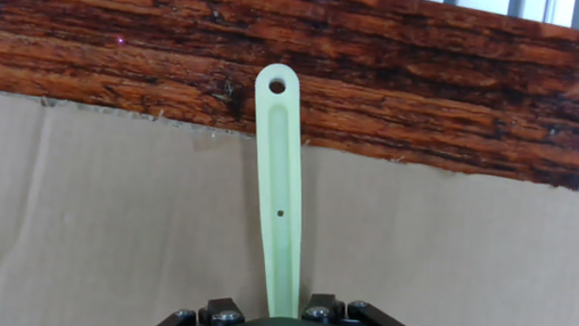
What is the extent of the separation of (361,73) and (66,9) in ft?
0.564

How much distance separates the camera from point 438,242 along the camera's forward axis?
0.970 ft

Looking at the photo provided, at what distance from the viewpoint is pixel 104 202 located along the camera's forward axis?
0.938 ft

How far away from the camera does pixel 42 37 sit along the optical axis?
28.9 centimetres

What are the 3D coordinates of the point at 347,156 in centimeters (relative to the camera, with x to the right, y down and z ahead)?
(3.4, -0.4, 29.7)

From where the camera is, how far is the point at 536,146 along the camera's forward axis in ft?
1.004

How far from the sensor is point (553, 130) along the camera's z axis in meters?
0.307

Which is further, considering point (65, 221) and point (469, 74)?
point (469, 74)

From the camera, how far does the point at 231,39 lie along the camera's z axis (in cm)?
29.7

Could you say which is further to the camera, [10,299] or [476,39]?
[476,39]

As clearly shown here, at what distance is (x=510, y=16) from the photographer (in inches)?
12.24

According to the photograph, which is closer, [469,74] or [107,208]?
[107,208]

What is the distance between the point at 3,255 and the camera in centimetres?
28.0

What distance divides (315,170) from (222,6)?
0.358 feet

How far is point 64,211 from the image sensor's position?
28.4 cm

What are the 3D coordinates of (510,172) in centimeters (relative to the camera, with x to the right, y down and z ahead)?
(12.9, 0.6, 30.4)

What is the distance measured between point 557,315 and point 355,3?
0.213 m

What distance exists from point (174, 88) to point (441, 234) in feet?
0.572

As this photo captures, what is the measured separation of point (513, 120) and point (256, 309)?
185 mm

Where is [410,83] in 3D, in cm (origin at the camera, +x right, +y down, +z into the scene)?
(7.1, -4.6, 30.4)

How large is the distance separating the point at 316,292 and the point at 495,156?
0.428 feet
